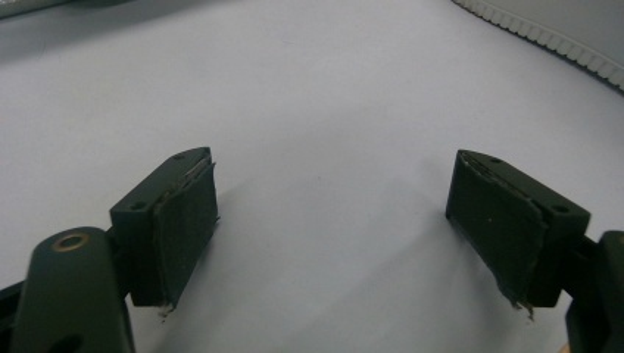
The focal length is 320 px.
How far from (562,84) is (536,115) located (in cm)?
2.9

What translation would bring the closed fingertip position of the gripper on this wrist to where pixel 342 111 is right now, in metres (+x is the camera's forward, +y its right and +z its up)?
(0.025, 0.008, 0.023)

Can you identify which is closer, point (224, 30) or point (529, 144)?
point (529, 144)

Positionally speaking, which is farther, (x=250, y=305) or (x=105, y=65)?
(x=105, y=65)

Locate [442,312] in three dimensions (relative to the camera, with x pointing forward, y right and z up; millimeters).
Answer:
(90, 37, -38)

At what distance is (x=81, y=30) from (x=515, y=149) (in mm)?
210

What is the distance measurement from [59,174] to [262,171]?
7.2cm

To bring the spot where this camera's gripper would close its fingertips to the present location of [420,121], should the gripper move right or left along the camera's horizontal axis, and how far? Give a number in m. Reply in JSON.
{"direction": "right", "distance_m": 0.039}

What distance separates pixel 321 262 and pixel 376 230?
21 mm

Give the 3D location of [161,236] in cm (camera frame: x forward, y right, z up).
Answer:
(6.1, -2.9, -1.1)

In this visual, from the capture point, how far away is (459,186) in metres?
0.082

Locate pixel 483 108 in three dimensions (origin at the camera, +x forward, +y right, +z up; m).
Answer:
(0.135, 0.073, 0.029)

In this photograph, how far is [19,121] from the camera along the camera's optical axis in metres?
0.126

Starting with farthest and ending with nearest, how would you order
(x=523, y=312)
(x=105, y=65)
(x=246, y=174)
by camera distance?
(x=105, y=65), (x=246, y=174), (x=523, y=312)

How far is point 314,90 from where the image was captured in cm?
13.9

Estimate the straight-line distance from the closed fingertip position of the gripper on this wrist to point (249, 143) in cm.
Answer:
3.3

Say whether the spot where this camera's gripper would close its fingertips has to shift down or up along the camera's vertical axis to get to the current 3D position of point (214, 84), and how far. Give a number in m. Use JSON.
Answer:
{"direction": "up", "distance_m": 0.036}

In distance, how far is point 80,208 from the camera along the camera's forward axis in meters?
0.105

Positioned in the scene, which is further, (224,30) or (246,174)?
(224,30)

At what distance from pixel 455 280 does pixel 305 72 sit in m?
0.104

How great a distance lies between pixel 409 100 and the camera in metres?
0.137

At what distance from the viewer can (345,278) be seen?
0.094 m

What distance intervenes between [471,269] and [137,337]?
96mm

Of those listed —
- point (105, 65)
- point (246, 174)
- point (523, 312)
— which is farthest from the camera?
point (105, 65)

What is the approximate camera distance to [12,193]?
108mm

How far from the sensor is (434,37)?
164 mm

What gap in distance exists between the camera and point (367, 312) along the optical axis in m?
0.089
